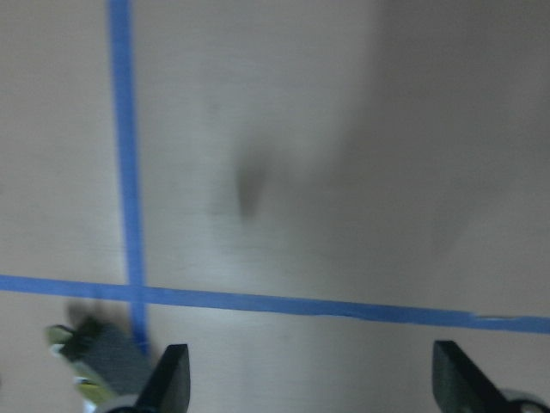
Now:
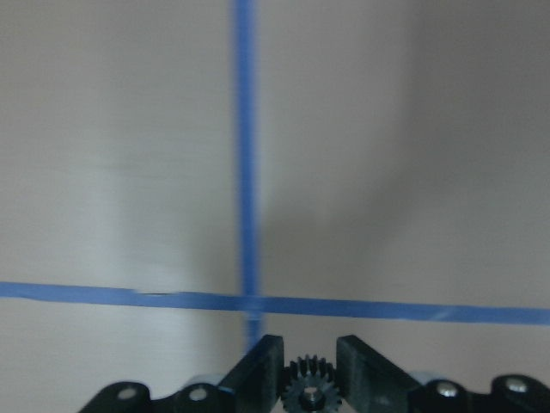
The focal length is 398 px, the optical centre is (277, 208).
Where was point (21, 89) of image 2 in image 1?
[287, 86]
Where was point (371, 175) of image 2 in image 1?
out of view
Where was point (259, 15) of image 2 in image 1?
out of view
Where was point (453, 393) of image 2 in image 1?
on the gripper
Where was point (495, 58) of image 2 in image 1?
out of view
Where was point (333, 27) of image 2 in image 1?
out of view
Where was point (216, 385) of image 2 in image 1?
on the gripper
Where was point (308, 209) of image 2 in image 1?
out of view
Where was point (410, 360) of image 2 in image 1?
out of view
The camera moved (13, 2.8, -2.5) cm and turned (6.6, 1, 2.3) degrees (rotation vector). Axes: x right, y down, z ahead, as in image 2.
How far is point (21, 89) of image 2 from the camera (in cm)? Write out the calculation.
Same point in image 1: (287, 86)
Lens distortion: small
With the camera's turn undone = (287, 86) rotated by (-6.6, -1, -2.3) degrees = (276, 135)
Shift in x = 276 - 21 = 255 px
Pixels from centre = 276 - 277 = -1 px
Depth = (focal length * move right - pixels from centre * move ahead) / shift = (398 * 13 - (-1) * (-2.5)) / 255 = (5174 - 2.5) / 255 = 5171.5 / 255 = 20.3 cm
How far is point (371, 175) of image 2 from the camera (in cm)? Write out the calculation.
Same point in image 1: out of view, so can't triangulate
Depth ≈ 20.6 cm
